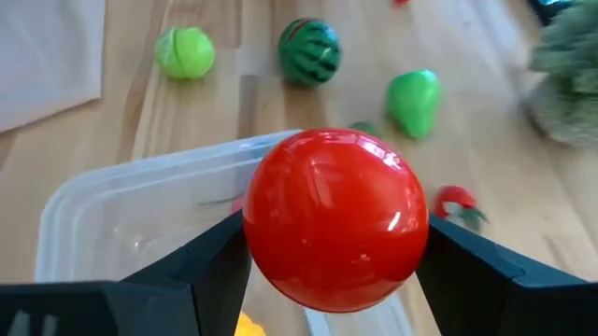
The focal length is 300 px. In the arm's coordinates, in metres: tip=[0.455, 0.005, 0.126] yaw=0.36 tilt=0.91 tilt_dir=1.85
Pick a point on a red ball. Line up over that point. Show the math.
Red ball: pixel (335, 217)
Going straight down, the gripper lands at: (334, 220)
Gap right in the image ≈ -0.006 m
Gap up in the image ≈ -0.013 m
Image right, in the arm's axes = (cos(yaw), sin(yaw)) = (cos(0.36), sin(0.36)) = (0.936, 0.352)
Image up, in the arm's axes = (-sin(yaw), cos(yaw)) = (-0.352, 0.936)
Move = gap right × image right + gap up × image up = -0.006 × (0.936, 0.352) + (-0.013) × (-0.352, 0.936) = (-0.001, -0.014) m
New position = tip + move = (0.455, 0.005) + (-0.001, -0.014) = (0.454, -0.009) m
Distance to move = √((-0.001)² + (-0.014)²) = 0.014 m
Lined up to begin with (within 0.02 m)? 0.014 < 0.02, so yes
